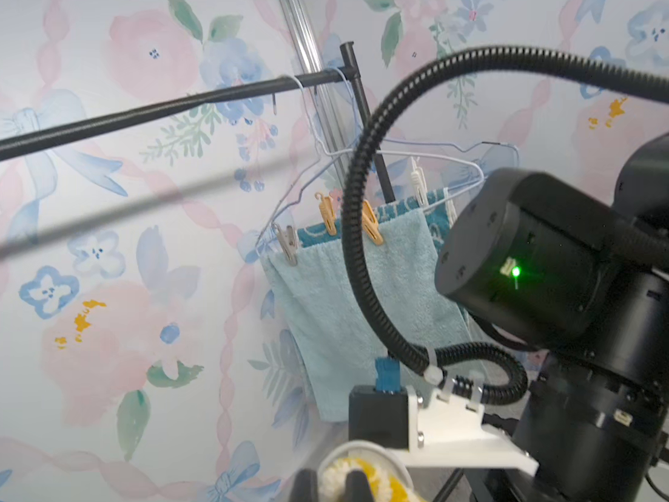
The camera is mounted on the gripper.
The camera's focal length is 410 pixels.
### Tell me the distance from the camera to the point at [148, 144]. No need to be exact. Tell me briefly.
646 millimeters, roughly.

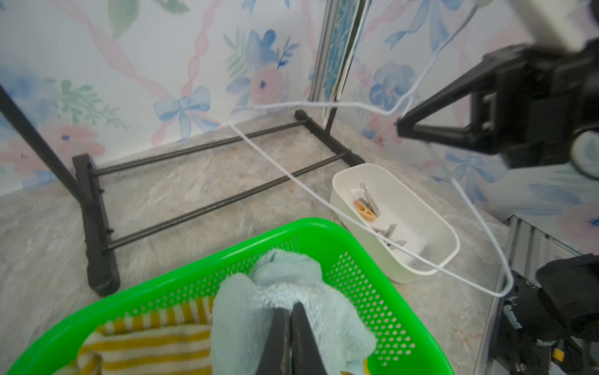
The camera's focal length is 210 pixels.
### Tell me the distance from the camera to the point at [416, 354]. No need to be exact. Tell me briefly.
241 millimeters, roughly.

